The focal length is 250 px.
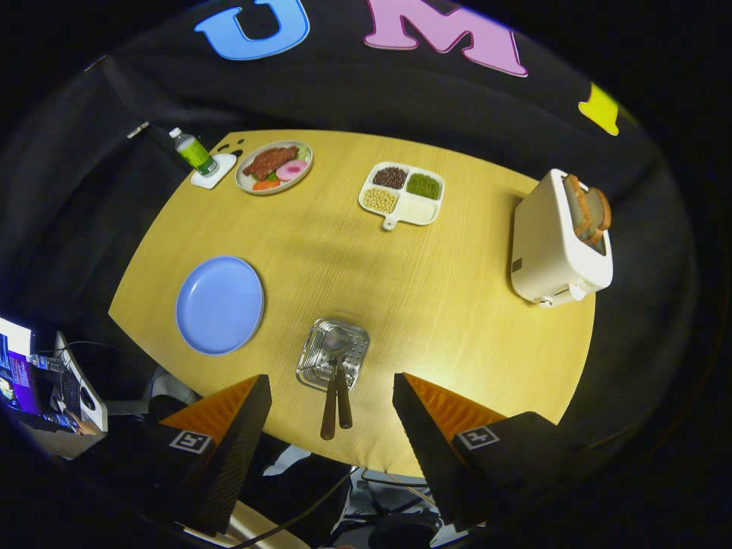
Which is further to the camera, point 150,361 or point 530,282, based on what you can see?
point 150,361

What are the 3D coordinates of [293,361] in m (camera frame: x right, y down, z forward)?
(-0.111, 0.157, 0.361)

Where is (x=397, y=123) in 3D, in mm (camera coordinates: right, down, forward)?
(94, -435, 517)

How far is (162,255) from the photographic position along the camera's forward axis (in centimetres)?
46.5

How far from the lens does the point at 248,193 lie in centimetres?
51.3

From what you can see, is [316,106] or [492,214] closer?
[492,214]

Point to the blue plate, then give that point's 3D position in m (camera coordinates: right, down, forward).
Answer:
(219,305), at (-0.270, 0.064, 0.402)

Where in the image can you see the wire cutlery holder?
(313, 362)

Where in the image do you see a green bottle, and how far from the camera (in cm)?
(193, 151), 44.4 cm

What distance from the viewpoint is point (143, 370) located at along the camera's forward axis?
878 millimetres

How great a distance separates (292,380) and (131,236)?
934 mm

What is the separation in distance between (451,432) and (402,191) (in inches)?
18.20

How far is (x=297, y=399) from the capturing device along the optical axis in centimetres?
33.5

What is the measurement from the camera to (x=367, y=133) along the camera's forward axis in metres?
0.586

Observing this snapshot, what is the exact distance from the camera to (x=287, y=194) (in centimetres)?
50.1

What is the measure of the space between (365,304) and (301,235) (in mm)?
195

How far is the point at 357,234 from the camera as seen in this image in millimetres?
448

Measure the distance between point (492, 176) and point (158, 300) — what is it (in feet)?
2.731

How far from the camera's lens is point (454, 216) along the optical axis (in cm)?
45.0

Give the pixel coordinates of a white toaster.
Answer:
[556, 244]

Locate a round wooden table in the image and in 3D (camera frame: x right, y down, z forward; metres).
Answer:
(418,290), at (0.086, 0.028, 0.398)

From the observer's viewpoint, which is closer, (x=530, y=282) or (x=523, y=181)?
(x=530, y=282)
